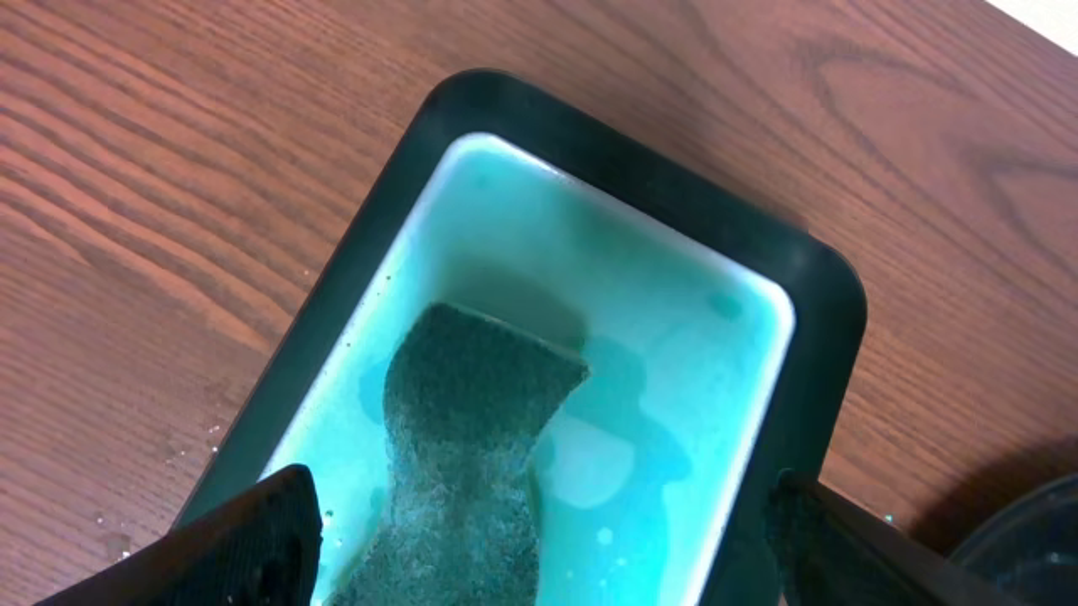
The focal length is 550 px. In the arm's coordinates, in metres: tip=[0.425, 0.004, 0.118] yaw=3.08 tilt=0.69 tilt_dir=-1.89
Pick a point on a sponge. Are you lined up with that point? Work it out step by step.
Sponge: at (480, 381)
Where the gripper would land if lowered vertically: (483, 458)
Offset right in the image ~ -0.003 m
Offset up in the image ~ 0.025 m
Image right, in the arm's axes = (cos(yaw), sin(yaw)) = (cos(3.08), sin(3.08)) = (-0.998, 0.062)
Image up, in the arm's axes = (-sin(yaw), cos(yaw)) = (-0.062, -0.998)
Move = offset right * image right + offset up * image up = -0.003 * (-0.998, 0.062) + 0.025 * (-0.062, -0.998) = (0.001, -0.025) m
Target = tip + move = (0.425, 0.004) + (0.001, -0.025) = (0.426, -0.021) m
Distance to move = sqrt(0.001**2 + (-0.025)**2) = 0.025 m
Lined up (within 0.02 m)? 0.025 >= 0.02, so no
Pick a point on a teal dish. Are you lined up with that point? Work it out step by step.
Teal dish: at (529, 221)
Where the gripper would land if lowered vertically: (483, 458)
Offset right in the image ~ 0.018 m
Offset up in the image ~ 0.094 m
Image right, in the arm's axes = (cos(yaw), sin(yaw)) = (cos(3.08), sin(3.08)) = (-0.998, 0.062)
Image up, in the arm's axes = (-sin(yaw), cos(yaw)) = (-0.062, -0.998)
Move = offset right * image right + offset up * image up = 0.018 * (-0.998, 0.062) + 0.094 * (-0.062, -0.998) = (-0.024, -0.093) m
Target = tip + move = (0.425, 0.004) + (-0.024, -0.093) = (0.401, -0.089) m
Distance to move = sqrt((-0.024)**2 + (-0.093)**2) = 0.096 m
Lined up (within 0.02 m)? 0.096 >= 0.02, so no
